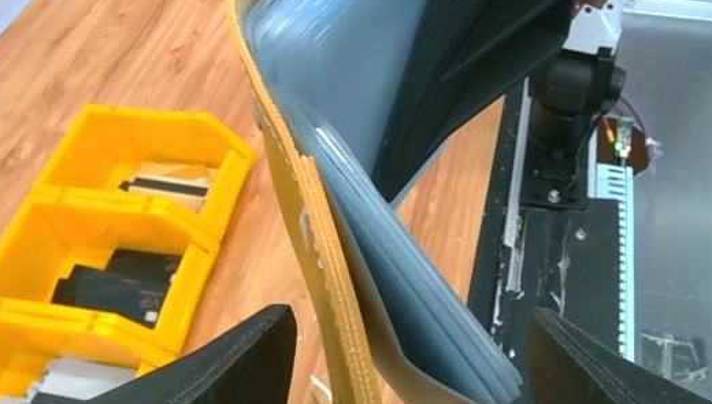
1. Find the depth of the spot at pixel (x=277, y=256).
60.8cm
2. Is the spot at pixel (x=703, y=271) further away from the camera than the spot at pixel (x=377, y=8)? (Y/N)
Y
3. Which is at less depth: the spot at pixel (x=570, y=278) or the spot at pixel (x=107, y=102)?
the spot at pixel (x=570, y=278)
